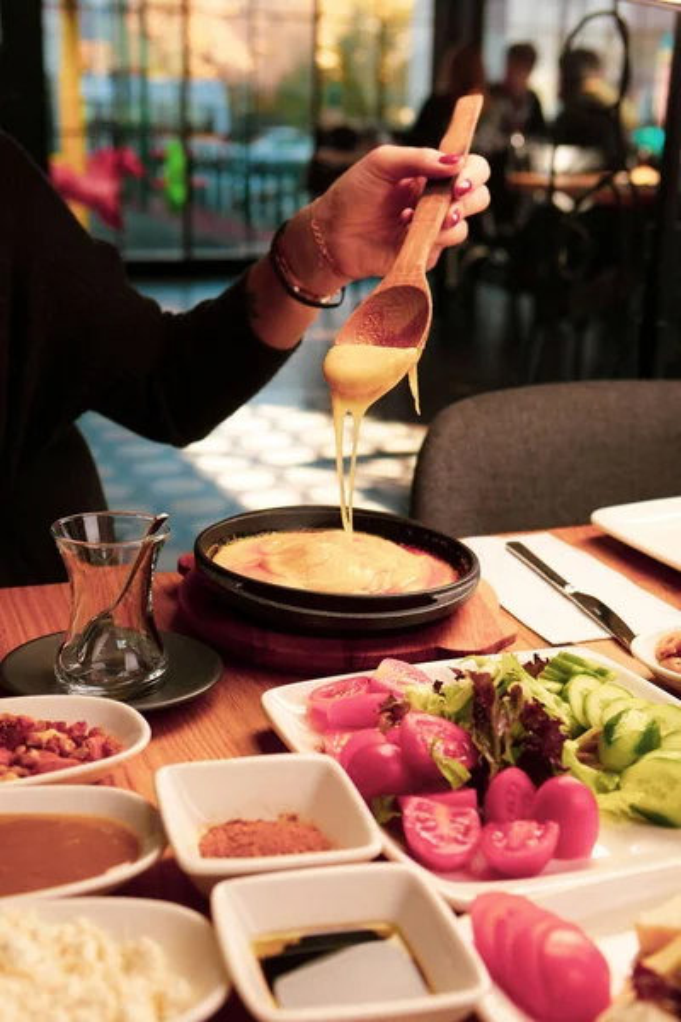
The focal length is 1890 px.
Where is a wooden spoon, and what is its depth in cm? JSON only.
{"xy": [407, 271], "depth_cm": 125.9}
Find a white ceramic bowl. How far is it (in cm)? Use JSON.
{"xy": [263, 801], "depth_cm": 95.5}
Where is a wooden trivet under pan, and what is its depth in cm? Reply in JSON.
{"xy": [344, 648], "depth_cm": 113.7}
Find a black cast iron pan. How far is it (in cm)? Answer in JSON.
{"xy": [334, 605], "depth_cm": 113.6}
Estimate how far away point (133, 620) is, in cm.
110.3
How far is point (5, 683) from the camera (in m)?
1.09
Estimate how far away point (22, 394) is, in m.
1.53
